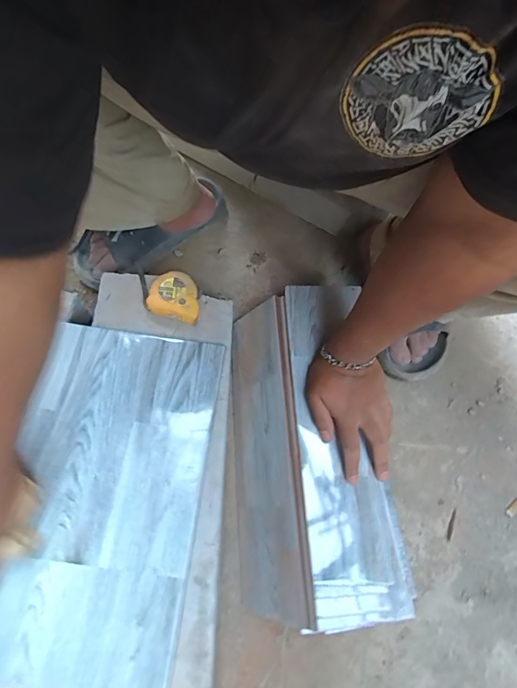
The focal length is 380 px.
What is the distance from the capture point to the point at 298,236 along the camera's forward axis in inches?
27.93

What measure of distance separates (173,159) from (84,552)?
53.8cm

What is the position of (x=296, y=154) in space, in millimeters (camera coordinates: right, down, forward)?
(29, -145, 292)

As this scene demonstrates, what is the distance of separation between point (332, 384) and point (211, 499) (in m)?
0.205

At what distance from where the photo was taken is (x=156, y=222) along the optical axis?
58.7 cm

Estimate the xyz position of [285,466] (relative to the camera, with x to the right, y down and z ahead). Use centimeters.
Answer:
(3.2, 14.9, 46.4)

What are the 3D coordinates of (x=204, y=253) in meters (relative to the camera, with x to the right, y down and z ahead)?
(-0.097, -0.162, 0.684)

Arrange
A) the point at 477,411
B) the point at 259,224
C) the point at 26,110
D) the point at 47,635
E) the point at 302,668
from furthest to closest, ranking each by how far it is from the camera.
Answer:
the point at 259,224, the point at 477,411, the point at 302,668, the point at 47,635, the point at 26,110

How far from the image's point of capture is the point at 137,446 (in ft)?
1.555

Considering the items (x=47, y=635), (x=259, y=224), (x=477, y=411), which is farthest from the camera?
(x=259, y=224)

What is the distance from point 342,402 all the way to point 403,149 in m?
0.316

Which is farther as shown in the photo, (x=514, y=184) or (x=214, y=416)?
(x=214, y=416)

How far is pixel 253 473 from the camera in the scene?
0.511 metres

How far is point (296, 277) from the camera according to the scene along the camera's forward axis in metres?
0.688

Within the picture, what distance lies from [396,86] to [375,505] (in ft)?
1.460

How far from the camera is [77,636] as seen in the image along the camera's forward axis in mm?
401

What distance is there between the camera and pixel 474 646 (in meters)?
0.488

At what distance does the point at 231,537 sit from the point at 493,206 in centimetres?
48.8

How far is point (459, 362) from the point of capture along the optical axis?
62.5 centimetres

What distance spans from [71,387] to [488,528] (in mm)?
607

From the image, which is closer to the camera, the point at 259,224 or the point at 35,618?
the point at 35,618

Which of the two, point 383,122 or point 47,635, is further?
point 47,635

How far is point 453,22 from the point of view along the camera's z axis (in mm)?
162
